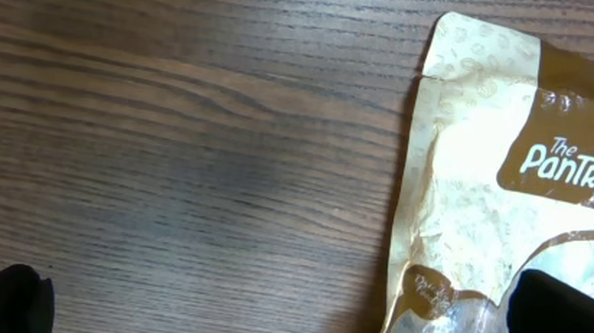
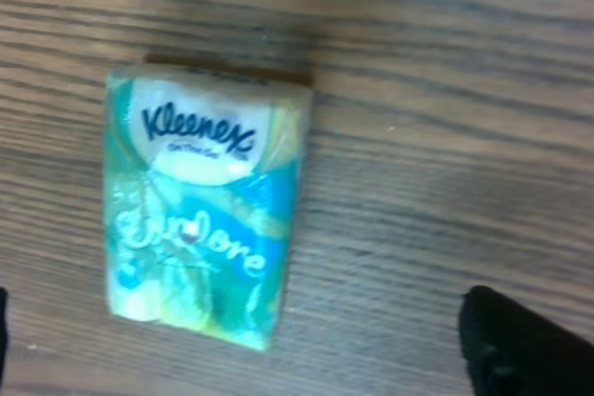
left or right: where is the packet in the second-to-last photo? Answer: Right
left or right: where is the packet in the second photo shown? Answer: Left
